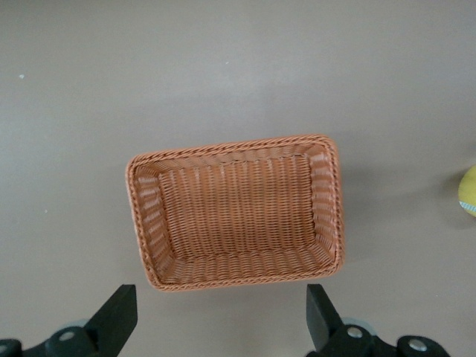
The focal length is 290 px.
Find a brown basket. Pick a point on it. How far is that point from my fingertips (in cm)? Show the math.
Where the fingertips would meet: at (222, 290), depth ≈ 16.4 cm
Brown basket: at (247, 212), depth ≈ 53.2 cm
Forward = object depth - fingertip depth = 53.2 - 16.4 = 36.8 cm
Right of the fingertips ≈ 2.3 cm
Down from the fingertips ≈ -0.6 cm
Distance = √(forward² + right² + down²) = √(36.8² + 2.3² + (-0.6)²) = 36.9 cm
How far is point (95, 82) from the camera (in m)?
0.50
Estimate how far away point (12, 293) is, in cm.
57.0
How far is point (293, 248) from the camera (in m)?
0.54
